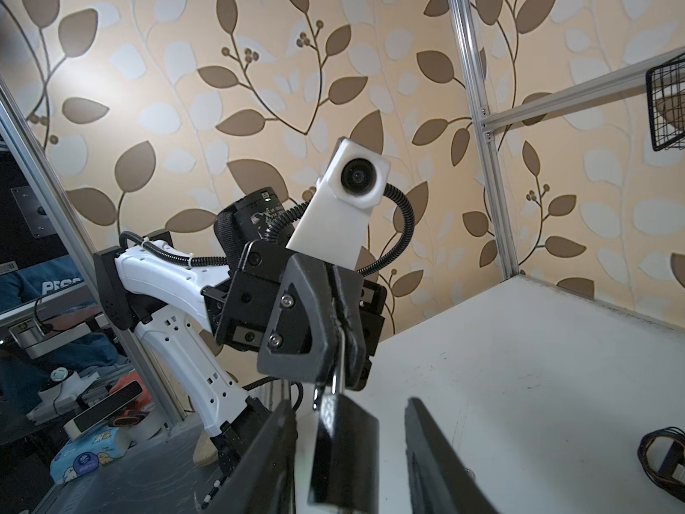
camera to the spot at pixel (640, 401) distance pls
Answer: 16.2 inches
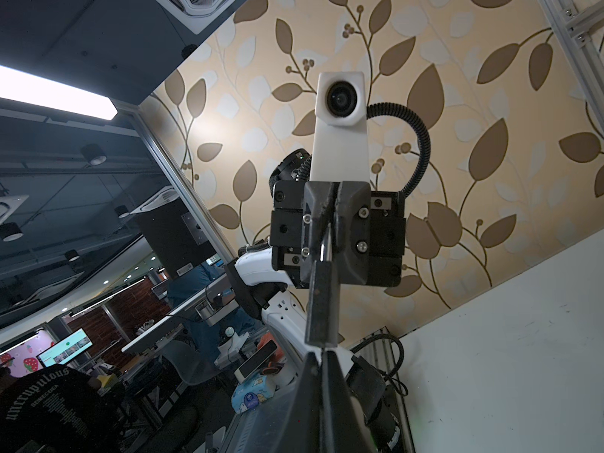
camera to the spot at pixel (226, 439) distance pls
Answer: 32.0 inches
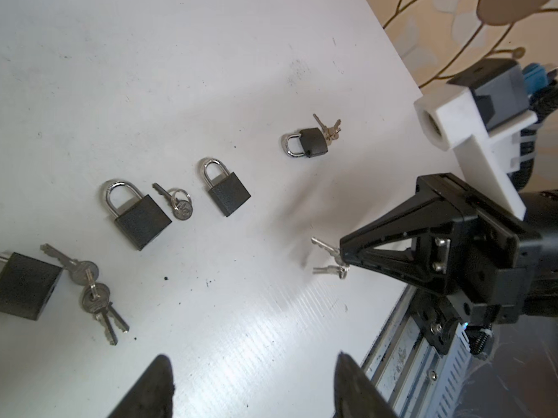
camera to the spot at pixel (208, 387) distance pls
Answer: 8.2 inches
